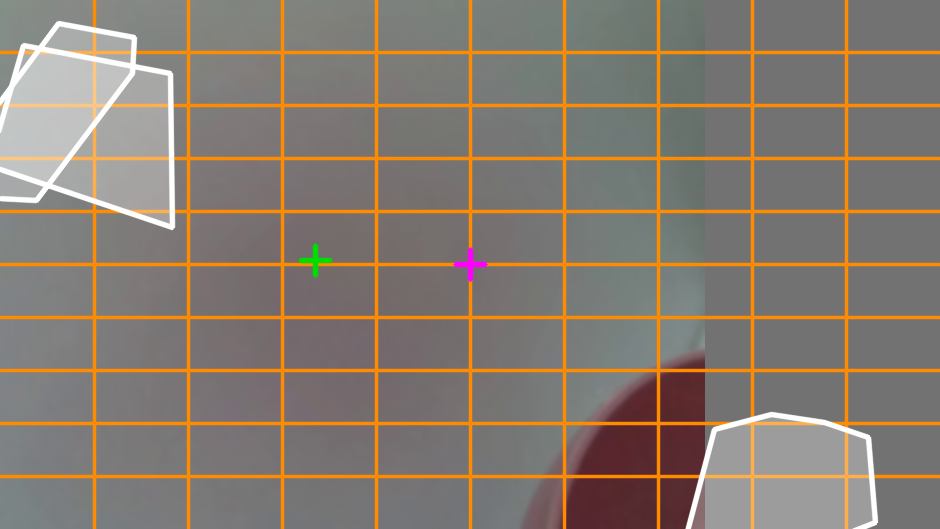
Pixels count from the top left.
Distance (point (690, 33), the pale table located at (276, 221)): 62.0 centimeters
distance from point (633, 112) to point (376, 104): 32.9 centimeters
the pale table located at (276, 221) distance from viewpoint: 36.7 centimeters
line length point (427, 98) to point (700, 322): 35.5 centimeters
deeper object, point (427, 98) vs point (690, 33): point (690, 33)
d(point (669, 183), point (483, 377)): 34.7 centimeters
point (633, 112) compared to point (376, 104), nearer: point (376, 104)
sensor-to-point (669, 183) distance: 65.9 centimeters
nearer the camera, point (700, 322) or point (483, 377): point (483, 377)
